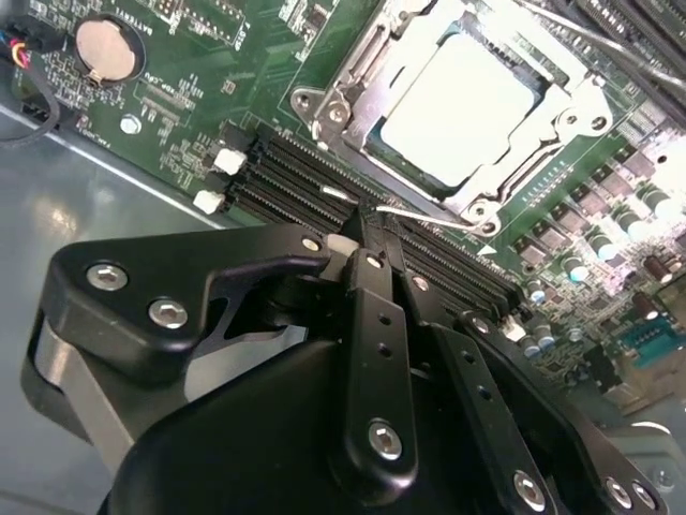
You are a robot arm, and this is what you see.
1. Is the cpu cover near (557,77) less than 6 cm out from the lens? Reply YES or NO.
NO
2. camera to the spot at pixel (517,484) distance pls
6.5 cm
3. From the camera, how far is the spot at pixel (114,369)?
6.7 cm
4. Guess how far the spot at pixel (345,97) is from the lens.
15.0 cm
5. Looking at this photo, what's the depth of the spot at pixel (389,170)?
16.6 cm
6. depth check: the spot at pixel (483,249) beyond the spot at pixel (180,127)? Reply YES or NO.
YES
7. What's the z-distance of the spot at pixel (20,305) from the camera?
21.6 cm
